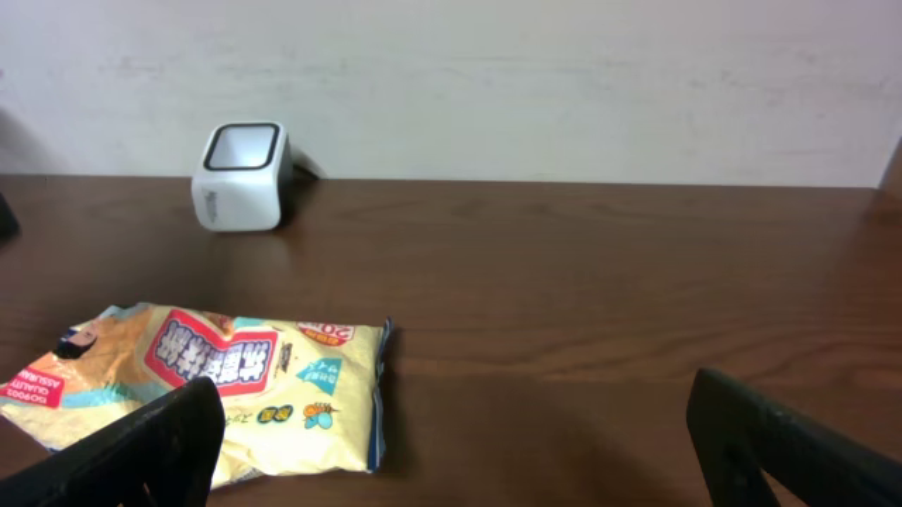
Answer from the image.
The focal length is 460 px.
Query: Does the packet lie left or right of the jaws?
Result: left
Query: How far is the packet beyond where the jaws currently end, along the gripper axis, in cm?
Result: 13.5
